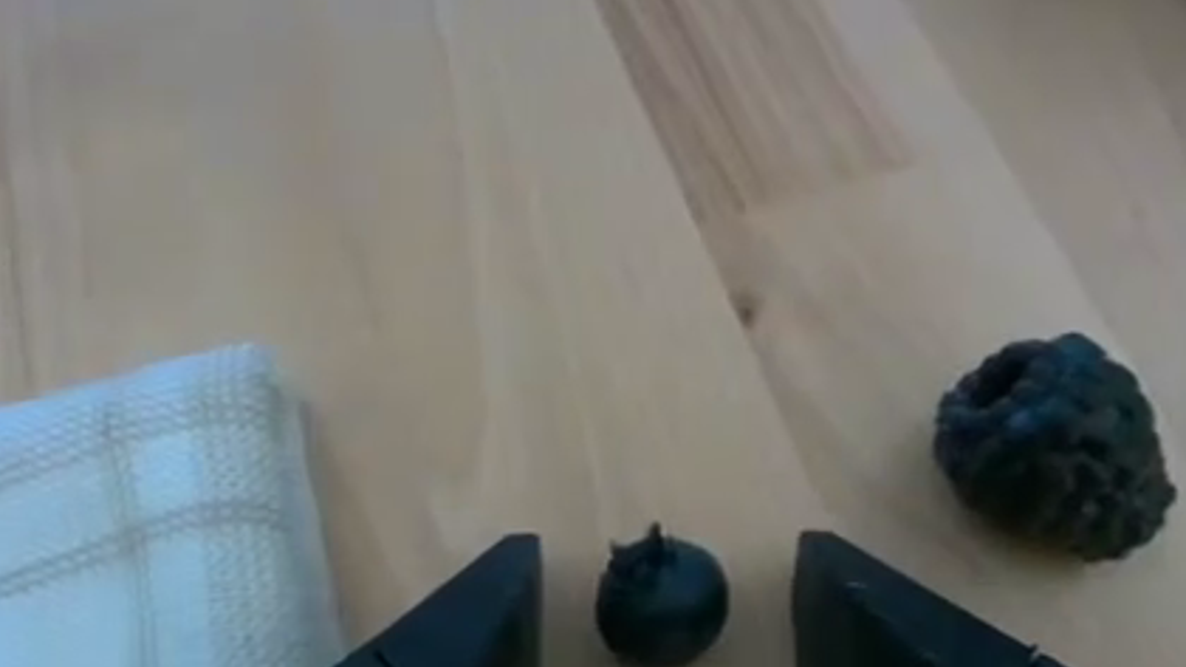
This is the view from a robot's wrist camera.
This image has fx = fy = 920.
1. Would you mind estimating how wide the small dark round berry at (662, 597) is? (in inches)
0.6 in or so.
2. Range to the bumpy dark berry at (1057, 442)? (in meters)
About 0.102 m.
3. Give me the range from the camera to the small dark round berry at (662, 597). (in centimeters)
That's 10.3 cm.
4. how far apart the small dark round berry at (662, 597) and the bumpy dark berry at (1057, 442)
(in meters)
My estimate is 0.048 m.
